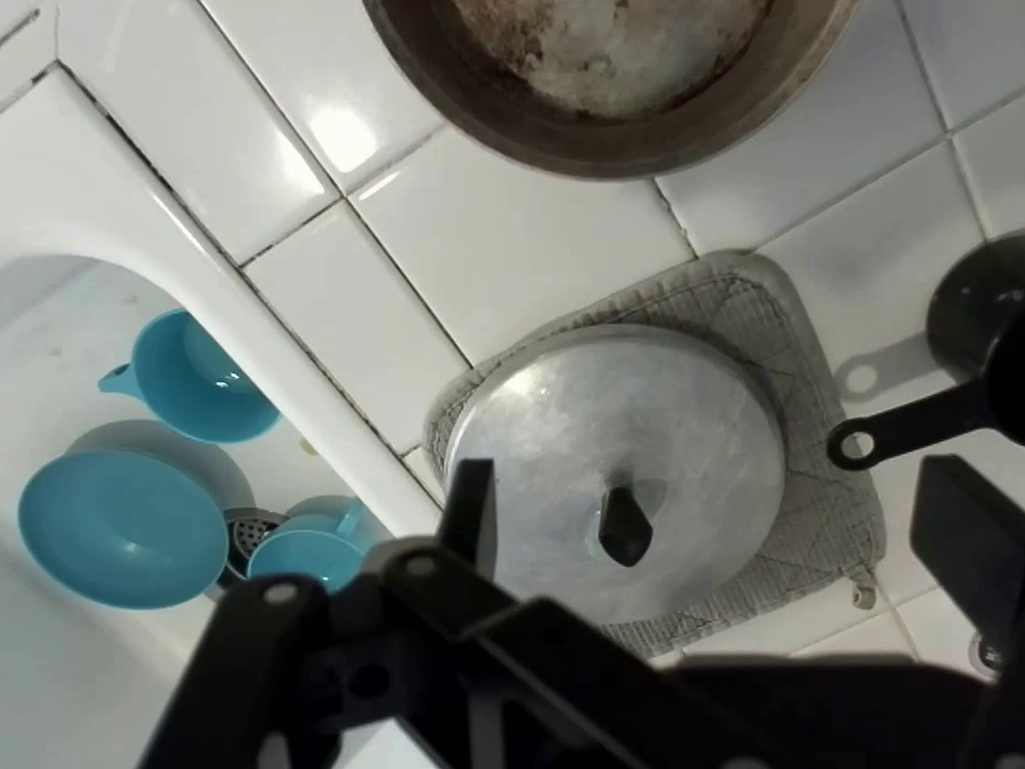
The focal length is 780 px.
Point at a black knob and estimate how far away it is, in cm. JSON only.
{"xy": [626, 526], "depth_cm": 31.2}
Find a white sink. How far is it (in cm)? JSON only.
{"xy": [67, 192], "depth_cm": 31.5}
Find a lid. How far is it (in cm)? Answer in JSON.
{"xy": [611, 418], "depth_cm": 32.6}
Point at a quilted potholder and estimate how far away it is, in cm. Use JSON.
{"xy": [826, 523], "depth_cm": 38.6}
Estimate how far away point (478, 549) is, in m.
0.128
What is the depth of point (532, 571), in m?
0.357
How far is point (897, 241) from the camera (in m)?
0.337
